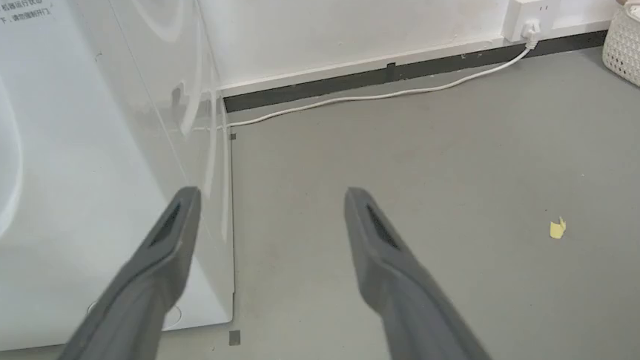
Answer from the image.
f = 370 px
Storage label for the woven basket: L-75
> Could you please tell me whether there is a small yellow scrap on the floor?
Yes, a small yellow scrap is lying on the floor towards the right.
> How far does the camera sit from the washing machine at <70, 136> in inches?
The camera sees the washing machine at <70, 136> at a depth of 9.2 inches.
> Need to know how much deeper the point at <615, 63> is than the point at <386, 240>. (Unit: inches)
The depth of the point at <615, 63> exceeds that of the point at <386, 240> by 29.9 inches.
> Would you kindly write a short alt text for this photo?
A two-fingered gripper faces a grey floor beside a glossy white appliance, with a white cable running along the wall.
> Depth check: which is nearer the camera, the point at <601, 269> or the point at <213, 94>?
Looking at the point at <601, 269> and the point at <213, 94>, the camera sits closer to the point at <601, 269>.
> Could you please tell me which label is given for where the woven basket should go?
The label given for the woven basket is L-75.
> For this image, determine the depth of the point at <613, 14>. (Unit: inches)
From where the picture was taken, the point at <613, 14> is about 35.1 inches away.
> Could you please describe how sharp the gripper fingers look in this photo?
The gripper fingers in the foreground look somewhat soft and blurry.
